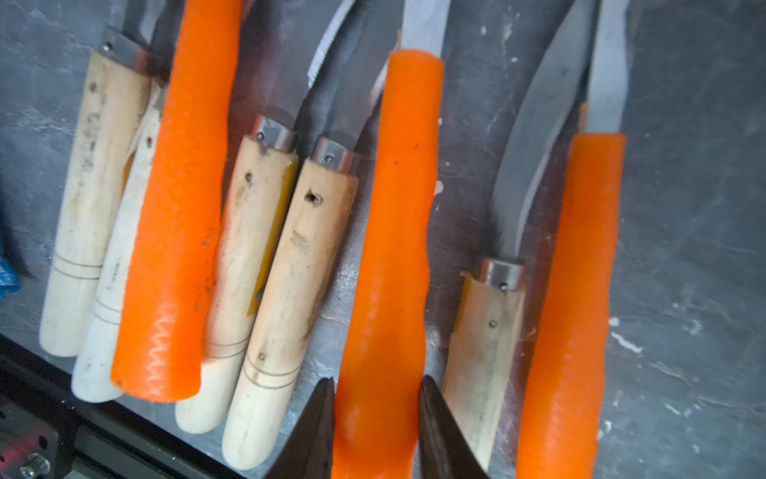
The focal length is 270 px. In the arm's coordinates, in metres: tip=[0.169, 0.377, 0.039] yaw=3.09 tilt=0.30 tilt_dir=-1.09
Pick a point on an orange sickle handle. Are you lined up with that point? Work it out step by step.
Orange sickle handle: at (371, 414)
Where the gripper would land: (377, 392)
Offset right in the picture ≈ 0.000 m
Offset up in the picture ≈ 0.006 m (measured in the arm's xy plane; from this camera angle, the point appears below the landing spot)
Picture right, in the arm's axes = (cos(yaw), sin(yaw)) = (cos(3.09), sin(3.09)) = (-0.999, 0.052)
Picture up, in the arm's axes = (-sin(yaw), cos(yaw)) = (-0.052, -0.999)
Move = offset right · picture right + offset up · picture up = 0.000 · (-0.999, 0.052) + 0.006 · (-0.052, -0.999) = (0.000, -0.006) m
Target = tip + move = (0.169, 0.377) + (0.000, -0.006) = (0.169, 0.371) m
Distance to move = √(0.000² + (-0.006)²) = 0.006 m
Lined up (within 0.02 m)? 0.006 < 0.02, so yes
